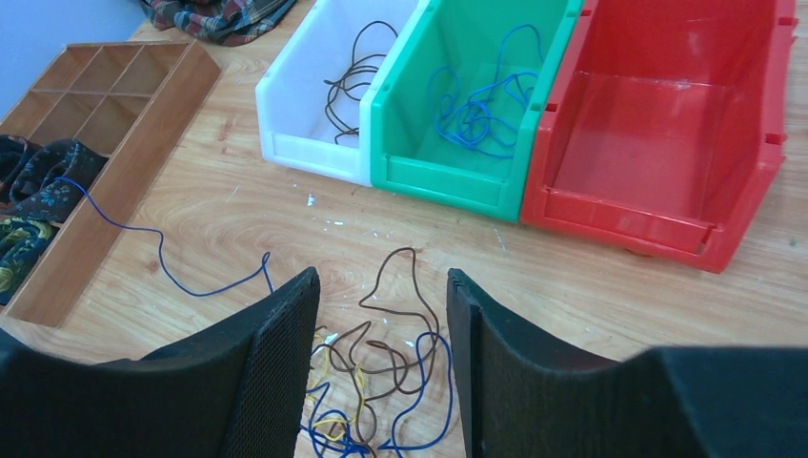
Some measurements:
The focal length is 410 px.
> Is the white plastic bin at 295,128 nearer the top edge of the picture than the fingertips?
Yes.
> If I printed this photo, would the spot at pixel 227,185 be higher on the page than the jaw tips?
Yes.
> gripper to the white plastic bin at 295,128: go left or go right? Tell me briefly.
To grasp the white plastic bin at 295,128, the jaws have to slide left.
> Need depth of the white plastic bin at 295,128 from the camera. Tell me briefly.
The white plastic bin at 295,128 is at a depth of 39.4cm.
